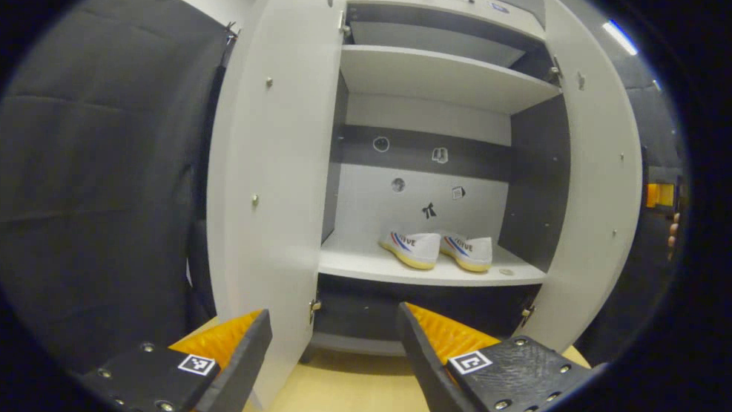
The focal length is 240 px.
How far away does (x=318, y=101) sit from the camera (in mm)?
294

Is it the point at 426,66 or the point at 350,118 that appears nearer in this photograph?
the point at 426,66

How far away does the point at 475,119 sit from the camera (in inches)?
24.56

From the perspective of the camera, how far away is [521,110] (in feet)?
1.774

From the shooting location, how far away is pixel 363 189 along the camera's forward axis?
2.195ft

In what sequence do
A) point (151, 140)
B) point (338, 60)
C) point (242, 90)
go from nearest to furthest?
point (242, 90) → point (338, 60) → point (151, 140)

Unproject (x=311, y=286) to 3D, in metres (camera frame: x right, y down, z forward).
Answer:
(-0.094, 0.169, 0.402)

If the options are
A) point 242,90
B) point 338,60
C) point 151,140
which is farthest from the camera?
point 151,140

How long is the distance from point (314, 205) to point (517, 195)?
57.9 centimetres

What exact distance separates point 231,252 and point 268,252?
0.214 ft

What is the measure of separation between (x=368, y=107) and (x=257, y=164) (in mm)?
551

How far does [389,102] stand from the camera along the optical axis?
2.055 ft

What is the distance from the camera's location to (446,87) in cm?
51.7

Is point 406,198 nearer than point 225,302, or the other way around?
point 225,302

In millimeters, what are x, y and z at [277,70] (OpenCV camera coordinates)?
(-73, -135, 165)

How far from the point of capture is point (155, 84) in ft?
1.697

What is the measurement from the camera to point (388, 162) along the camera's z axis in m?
0.654

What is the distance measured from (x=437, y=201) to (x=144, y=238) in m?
1.037

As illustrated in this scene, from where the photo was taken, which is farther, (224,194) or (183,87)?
(183,87)

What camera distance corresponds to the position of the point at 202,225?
84.8cm

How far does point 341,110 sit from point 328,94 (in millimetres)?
243

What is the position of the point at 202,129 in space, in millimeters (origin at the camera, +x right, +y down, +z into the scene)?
(-743, -399, 849)

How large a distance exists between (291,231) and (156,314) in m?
0.954
